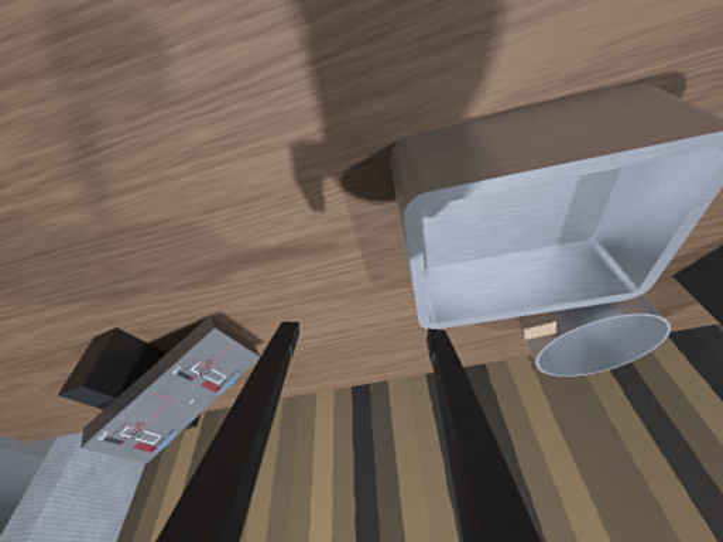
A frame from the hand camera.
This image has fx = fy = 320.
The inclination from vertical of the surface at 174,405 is 57 degrees.
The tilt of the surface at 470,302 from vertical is 0 degrees.
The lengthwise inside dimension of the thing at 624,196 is 13.3 cm.
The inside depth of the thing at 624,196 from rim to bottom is 5.3 cm.
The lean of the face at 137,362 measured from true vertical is 0 degrees.
